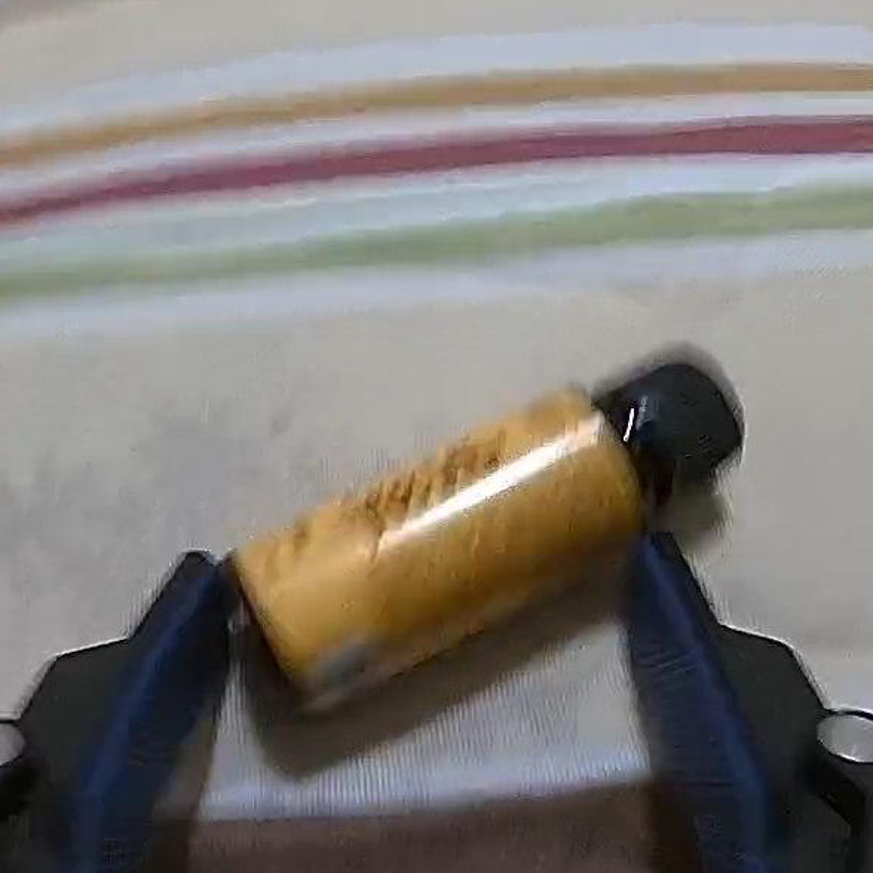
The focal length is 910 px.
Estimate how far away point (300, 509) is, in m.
0.13
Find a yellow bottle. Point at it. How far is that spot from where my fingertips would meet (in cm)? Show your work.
Where the fingertips would meet: pixel (416, 577), depth ≈ 13.1 cm
Yellow bottle: pixel (456, 538), depth ≈ 10.5 cm
Ahead = object depth - fingertip depth = 10.5 - 13.1 = -2.6 cm
Right of the fingertips ≈ 0.5 cm
Down from the fingertips ≈ -1.1 cm
Straight-line distance = sqrt(ahead^2 + right^2 + down^2) = sqrt((-2.6)^2 + 0.5^2 + (-1.1)^2) = 2.9 cm
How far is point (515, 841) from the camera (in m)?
0.10
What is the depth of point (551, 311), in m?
0.15
